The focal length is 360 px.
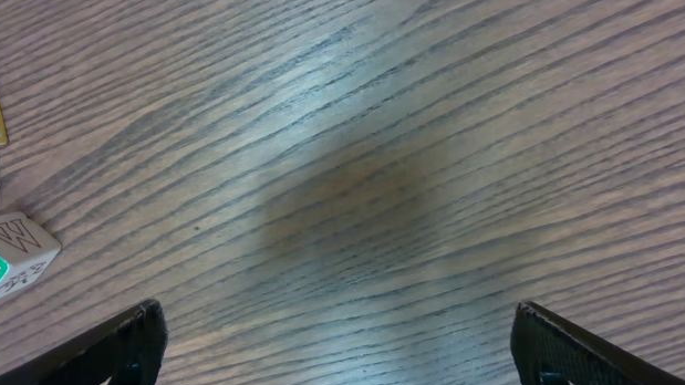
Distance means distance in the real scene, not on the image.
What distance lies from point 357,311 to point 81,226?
0.157m

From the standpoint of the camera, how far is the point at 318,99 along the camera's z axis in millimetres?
177

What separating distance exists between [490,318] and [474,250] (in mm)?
39

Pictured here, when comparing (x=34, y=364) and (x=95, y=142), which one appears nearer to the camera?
(x=34, y=364)

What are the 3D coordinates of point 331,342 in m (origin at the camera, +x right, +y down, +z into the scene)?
(-0.006, 0.082, 0.197)

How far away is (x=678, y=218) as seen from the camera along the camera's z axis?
0.180 metres

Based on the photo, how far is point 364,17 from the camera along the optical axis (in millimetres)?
170

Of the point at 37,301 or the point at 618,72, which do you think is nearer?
the point at 618,72

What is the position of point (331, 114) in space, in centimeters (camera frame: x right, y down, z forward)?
(-0.5, -3.9, 17.8)

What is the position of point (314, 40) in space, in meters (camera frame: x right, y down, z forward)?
(-0.013, -0.074, 0.173)

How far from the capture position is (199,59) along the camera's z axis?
176mm

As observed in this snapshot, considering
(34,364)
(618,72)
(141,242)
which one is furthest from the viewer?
(141,242)

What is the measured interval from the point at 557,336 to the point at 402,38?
142 mm

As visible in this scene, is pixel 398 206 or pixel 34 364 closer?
pixel 34 364

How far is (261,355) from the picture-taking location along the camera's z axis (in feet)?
0.655

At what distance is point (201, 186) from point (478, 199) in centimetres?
14.2

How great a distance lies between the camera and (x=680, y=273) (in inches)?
7.26

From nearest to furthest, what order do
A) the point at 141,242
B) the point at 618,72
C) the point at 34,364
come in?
the point at 34,364
the point at 618,72
the point at 141,242

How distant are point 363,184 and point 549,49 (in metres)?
0.109

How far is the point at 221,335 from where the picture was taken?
0.199 m

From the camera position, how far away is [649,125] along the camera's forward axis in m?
0.174

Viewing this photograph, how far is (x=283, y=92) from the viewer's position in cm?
17.7

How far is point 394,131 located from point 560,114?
80mm
